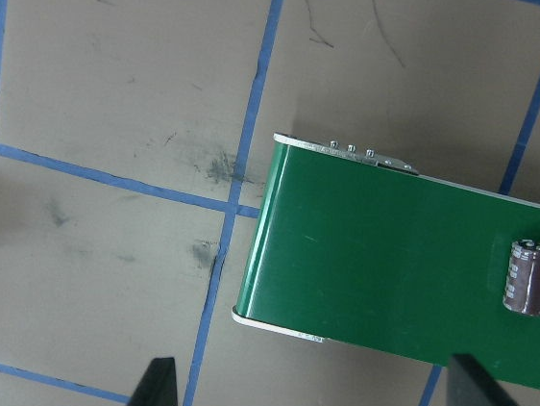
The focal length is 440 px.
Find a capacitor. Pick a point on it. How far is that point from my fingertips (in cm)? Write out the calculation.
Where the fingertips would meet: pixel (308, 366), depth ~ 16.0 cm
Capacitor: pixel (532, 258), depth ~ 33.4 cm
Ahead = object depth - fingertip depth = 33.4 - 16.0 = 17.4 cm
Right of the fingertips ~ 18.2 cm
Down from the fingertips ~ -1.8 cm
Straight-line distance = sqrt(ahead**2 + right**2 + down**2) = sqrt(17.4**2 + 18.2**2 + (-1.8)**2) = 25.2 cm
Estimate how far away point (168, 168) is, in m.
0.423
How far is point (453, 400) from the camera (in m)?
0.141
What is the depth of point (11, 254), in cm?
45.1
